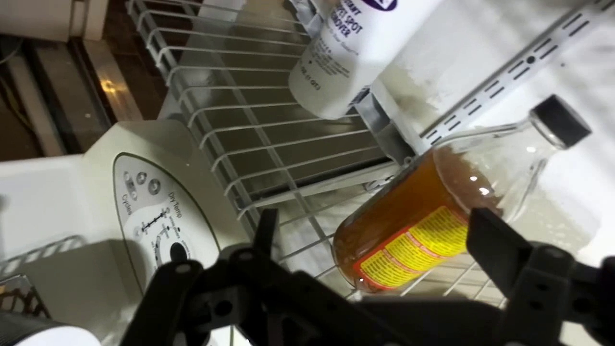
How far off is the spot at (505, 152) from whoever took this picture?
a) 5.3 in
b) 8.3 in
b) 8.3 in
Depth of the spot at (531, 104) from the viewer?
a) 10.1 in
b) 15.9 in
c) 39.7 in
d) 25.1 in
b) 15.9 in
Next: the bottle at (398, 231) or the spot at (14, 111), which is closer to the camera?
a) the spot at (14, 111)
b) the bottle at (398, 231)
b) the bottle at (398, 231)
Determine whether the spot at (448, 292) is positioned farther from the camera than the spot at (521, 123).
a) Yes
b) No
a) Yes
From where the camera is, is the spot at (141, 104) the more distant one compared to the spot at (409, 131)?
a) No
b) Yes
b) Yes
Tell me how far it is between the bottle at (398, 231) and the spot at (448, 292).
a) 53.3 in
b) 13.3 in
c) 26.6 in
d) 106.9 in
b) 13.3 in
